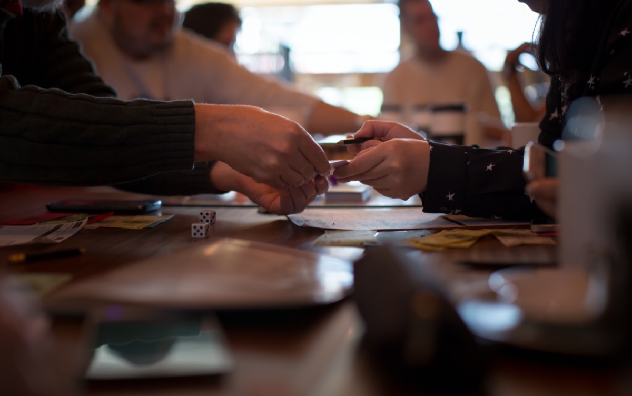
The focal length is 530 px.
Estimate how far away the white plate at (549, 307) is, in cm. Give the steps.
Edges: (456, 310), (606, 310)
Real span parallel to the image plane ≈ 11.6 cm
Span in pixels = 606 - 456 = 150 px
Distance from the camera = focal length × real span / span in pixels = 530 × 11.6 / 150 = 41.0 cm
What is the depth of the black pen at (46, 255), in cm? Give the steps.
Edges: (8, 259), (84, 251)
Real span parallel to the image plane ≈ 9.8 cm
Span in pixels = √((84 - 8)² + (259 - 251)²) = 76 px
Distance from the camera = focal length × real span / span in pixels = 530 × 9.8 / 76 = 68.3 cm
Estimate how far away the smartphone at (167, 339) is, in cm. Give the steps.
Edges: (90, 360), (231, 360)
Real span parallel to the image plane ≈ 10.6 cm
Span in pixels = 231 - 90 = 141 px
Distance from the camera = focal length × real span / span in pixels = 530 × 10.6 / 141 = 39.8 cm
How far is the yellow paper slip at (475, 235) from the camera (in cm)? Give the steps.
Edges: (404, 244), (550, 237)
Real span parallel to the image plane ≈ 21.2 cm
Span in pixels = √((550 - 404)² + (244 - 237)²) = 146 px
Distance from the camera = focal length × real span / span in pixels = 530 × 21.2 / 146 = 77.0 cm
